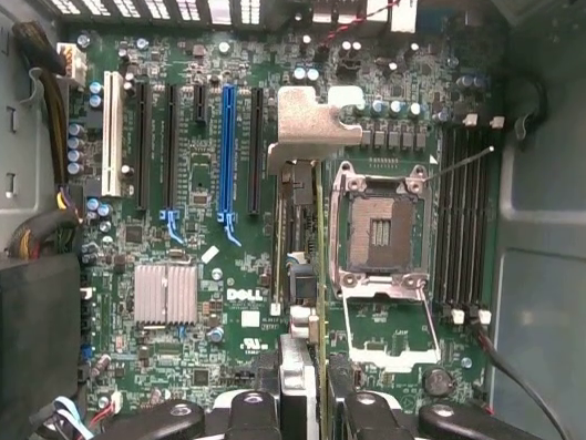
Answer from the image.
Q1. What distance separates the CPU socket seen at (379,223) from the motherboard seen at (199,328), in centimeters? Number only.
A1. 15.5

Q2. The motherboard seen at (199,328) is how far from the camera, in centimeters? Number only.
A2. 32.0

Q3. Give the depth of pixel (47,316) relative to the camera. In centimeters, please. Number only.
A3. 24.2

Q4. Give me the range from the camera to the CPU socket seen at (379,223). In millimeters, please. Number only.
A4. 329

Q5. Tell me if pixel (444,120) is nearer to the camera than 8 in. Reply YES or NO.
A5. NO

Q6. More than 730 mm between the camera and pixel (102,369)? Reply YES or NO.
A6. NO

